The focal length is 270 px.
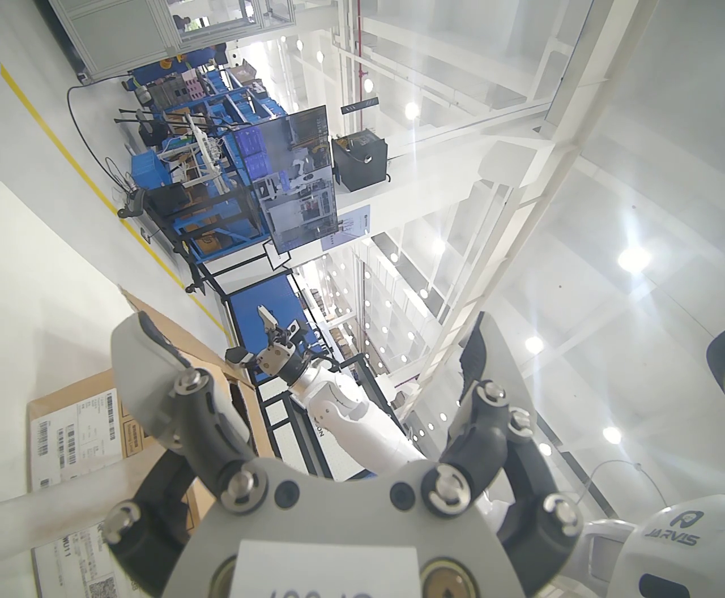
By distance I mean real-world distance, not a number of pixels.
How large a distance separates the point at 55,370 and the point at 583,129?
630.4cm

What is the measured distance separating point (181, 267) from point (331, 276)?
15.703 feet

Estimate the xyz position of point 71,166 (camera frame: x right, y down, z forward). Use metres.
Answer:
(-1.745, -0.875, 1.576)

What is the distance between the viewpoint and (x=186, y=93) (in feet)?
12.86

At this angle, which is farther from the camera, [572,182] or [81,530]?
[572,182]

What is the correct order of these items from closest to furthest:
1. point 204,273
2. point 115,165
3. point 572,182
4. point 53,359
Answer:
point 53,359 → point 115,165 → point 204,273 → point 572,182

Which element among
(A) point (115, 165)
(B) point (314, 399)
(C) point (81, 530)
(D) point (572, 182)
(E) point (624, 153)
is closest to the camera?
(C) point (81, 530)

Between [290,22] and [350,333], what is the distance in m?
6.52

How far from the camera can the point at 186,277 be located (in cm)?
289.3

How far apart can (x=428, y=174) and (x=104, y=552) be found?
4734mm

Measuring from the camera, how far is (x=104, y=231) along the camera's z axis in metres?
1.70

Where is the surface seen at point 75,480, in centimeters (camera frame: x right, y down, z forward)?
(-25.0, 16.3, 22.5)

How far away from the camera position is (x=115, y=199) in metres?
2.03

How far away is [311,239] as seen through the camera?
332.8 cm

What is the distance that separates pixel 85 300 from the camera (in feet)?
1.34

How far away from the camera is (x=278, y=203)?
2740 mm

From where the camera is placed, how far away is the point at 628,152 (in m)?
3.77

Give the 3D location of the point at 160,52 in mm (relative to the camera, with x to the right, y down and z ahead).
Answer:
(-1633, -2210, 2171)

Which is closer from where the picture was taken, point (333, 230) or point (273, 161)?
point (273, 161)

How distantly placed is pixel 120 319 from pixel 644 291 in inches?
261.43

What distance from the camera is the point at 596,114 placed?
3.80m

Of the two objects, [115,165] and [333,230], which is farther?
[333,230]

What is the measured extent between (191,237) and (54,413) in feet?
9.70
